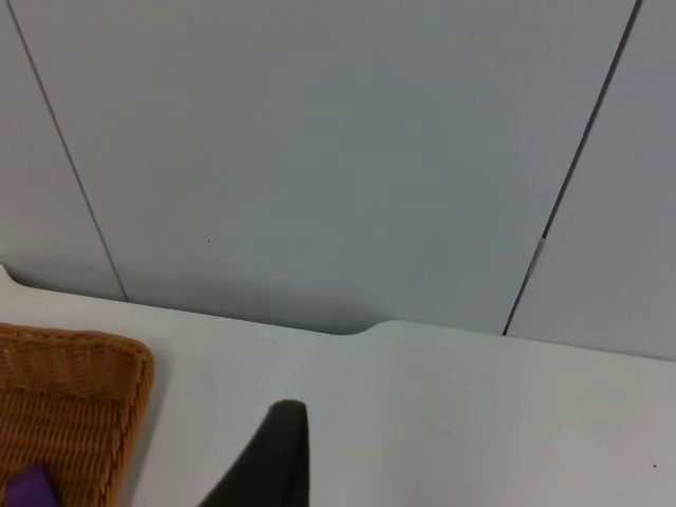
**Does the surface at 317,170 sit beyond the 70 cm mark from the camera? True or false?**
False

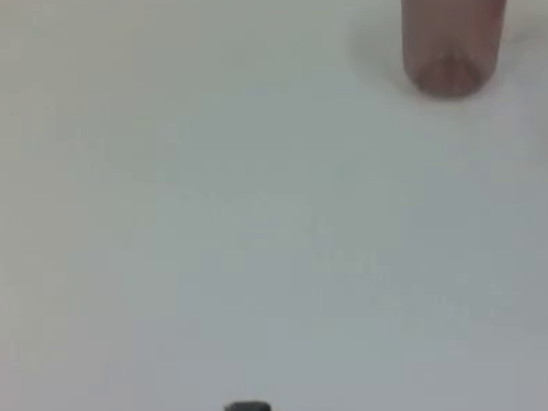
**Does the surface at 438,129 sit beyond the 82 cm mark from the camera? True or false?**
False

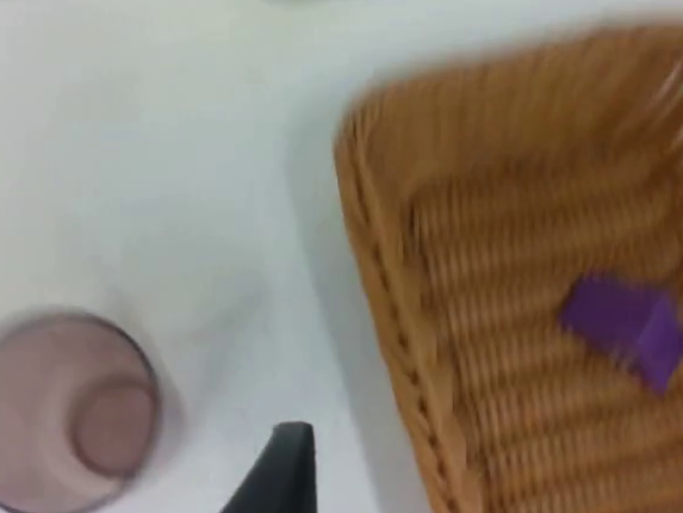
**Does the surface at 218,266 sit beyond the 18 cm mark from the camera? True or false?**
True

